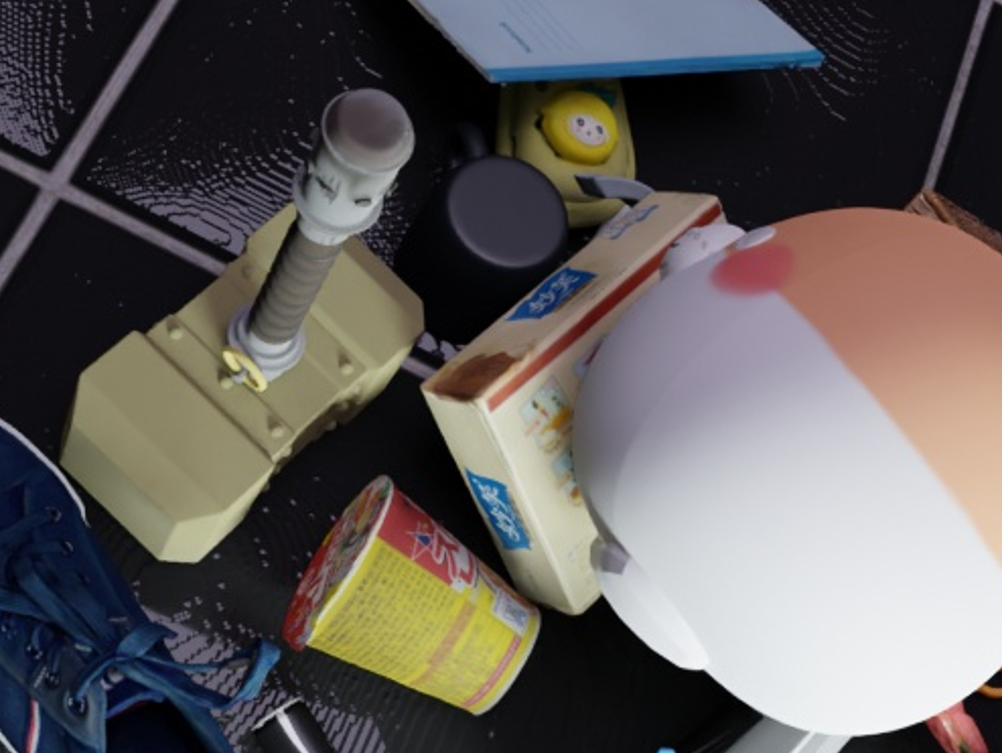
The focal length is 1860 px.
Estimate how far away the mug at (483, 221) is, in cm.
109.4
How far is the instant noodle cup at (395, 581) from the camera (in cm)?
99.7
